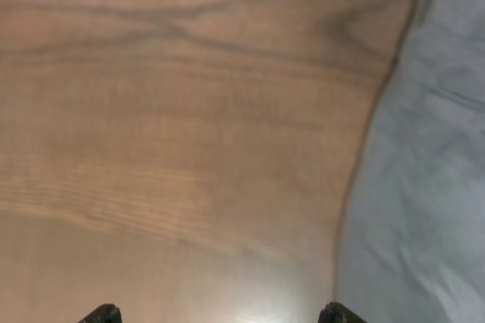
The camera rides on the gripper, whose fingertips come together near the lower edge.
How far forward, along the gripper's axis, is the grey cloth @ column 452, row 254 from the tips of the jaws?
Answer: The along-axis distance from the fingertips to the grey cloth @ column 452, row 254 works out to 8.3 inches.
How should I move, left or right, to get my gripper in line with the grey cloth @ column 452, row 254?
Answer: Relative to my fingers, the grey cloth @ column 452, row 254 is on my right.
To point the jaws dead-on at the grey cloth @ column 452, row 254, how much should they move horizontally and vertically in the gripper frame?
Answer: To center the grey cloth @ column 452, row 254 on the tool axis, the gripper moves 8.9 inches right and 5.1 inches down.
